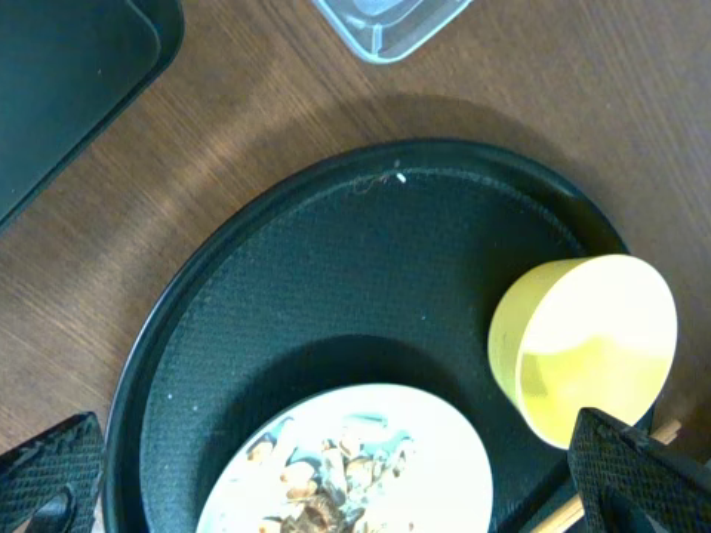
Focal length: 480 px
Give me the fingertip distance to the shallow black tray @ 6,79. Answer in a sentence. I'd put it at 218 mm.
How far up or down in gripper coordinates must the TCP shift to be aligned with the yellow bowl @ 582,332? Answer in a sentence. For the arm to point straight at the yellow bowl @ 582,332, its up/down shift in the gripper's frame is 111 mm down.
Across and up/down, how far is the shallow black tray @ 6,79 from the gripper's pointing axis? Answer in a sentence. Shift 146 mm to the left and 54 mm up.
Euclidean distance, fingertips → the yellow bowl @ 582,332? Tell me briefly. 282 mm away.
